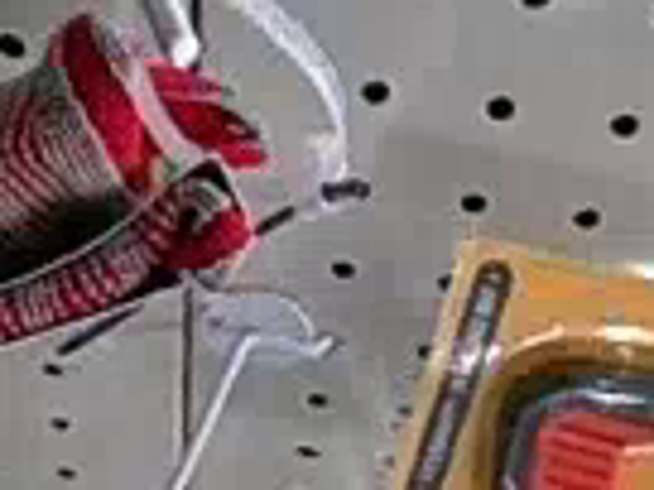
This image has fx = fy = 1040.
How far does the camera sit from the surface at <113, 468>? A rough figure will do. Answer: About 35cm
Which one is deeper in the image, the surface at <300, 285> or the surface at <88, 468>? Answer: The surface at <88, 468>
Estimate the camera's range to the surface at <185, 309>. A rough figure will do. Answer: About 30cm
